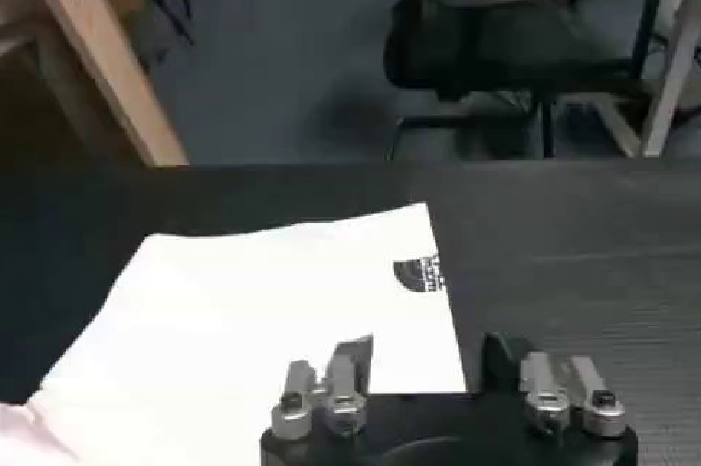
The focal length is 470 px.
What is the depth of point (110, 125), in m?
1.000
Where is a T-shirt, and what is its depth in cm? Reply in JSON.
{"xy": [262, 308], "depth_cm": 25.4}
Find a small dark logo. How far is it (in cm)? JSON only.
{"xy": [419, 273], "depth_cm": 26.4}
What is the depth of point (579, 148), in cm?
170.4
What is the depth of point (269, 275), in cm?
27.3
